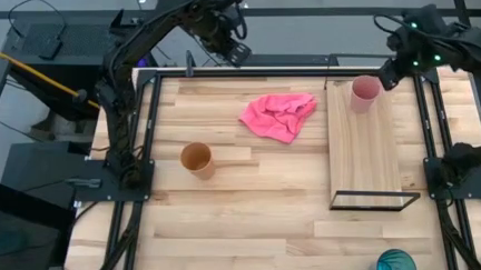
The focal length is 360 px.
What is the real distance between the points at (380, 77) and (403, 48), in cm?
8.2
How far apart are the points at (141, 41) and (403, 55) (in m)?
0.56
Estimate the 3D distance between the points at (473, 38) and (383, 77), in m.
0.20
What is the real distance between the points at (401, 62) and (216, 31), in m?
0.43
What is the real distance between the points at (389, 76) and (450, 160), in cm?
29.8
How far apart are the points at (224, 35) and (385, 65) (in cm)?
37.7
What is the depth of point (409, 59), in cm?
80.4
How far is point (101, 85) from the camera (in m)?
0.73
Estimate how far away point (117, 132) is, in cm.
80.1
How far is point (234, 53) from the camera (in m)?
0.81
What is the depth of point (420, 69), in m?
0.80
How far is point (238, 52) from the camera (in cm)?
80.9
